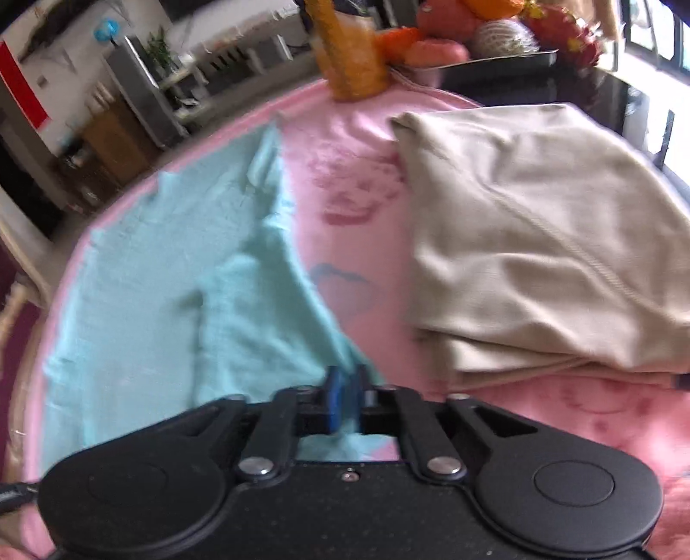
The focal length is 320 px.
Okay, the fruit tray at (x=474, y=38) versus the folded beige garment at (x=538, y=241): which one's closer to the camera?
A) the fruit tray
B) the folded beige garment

B) the folded beige garment

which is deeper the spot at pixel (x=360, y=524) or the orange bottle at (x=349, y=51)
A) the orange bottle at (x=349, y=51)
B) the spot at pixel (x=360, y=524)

A) the orange bottle at (x=349, y=51)

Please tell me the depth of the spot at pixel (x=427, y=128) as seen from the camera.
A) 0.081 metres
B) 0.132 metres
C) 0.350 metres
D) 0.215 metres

D) 0.215 metres

